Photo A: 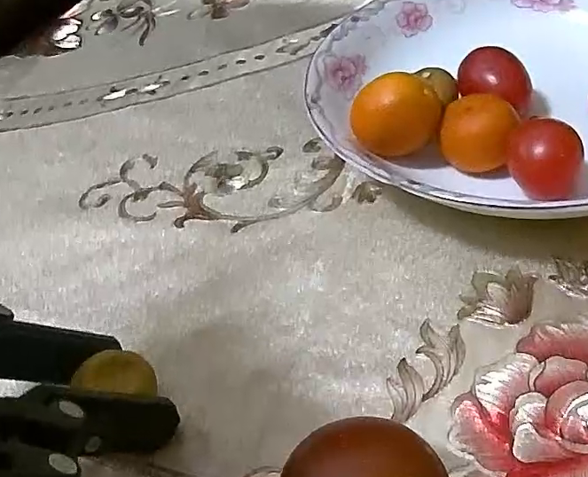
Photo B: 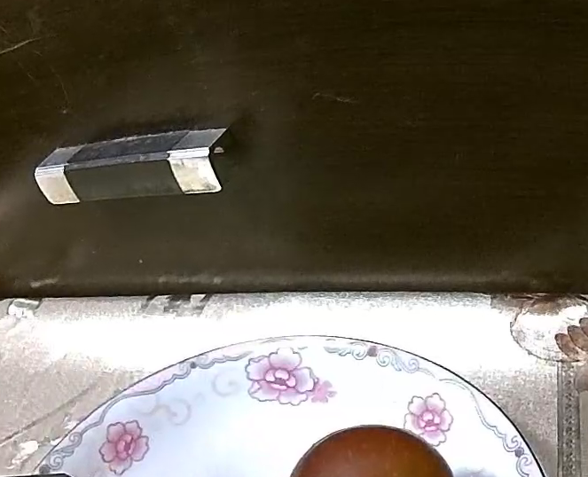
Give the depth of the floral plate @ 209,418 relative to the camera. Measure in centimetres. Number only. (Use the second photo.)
23.2
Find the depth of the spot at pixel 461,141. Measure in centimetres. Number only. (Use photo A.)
22.6
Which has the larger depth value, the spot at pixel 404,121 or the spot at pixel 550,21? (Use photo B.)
spot at pixel 404,121
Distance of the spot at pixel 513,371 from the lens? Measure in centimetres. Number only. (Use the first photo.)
18.3
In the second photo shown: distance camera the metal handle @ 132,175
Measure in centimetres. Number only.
25.6
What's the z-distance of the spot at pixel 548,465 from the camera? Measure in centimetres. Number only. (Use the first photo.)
15.9
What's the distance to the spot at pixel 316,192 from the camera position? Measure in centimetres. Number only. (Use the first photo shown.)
26.1
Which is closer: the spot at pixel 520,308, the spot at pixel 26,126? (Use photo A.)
spot at pixel 520,308
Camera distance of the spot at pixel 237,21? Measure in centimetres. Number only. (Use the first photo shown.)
38.1
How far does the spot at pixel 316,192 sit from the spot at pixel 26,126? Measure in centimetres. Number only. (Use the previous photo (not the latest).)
19.2
